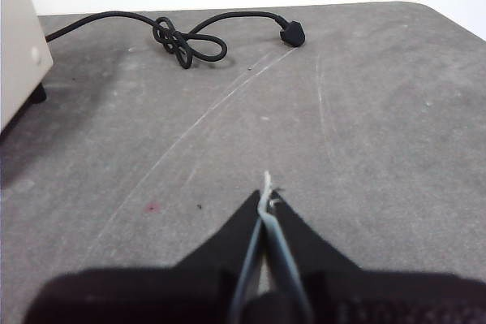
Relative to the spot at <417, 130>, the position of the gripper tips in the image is lower.
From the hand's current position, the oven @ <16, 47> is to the left.
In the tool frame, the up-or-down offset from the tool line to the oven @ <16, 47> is 1.8 centimeters up.
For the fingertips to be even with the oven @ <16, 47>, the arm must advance 23.9 centimeters.
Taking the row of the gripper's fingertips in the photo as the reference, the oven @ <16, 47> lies above it.
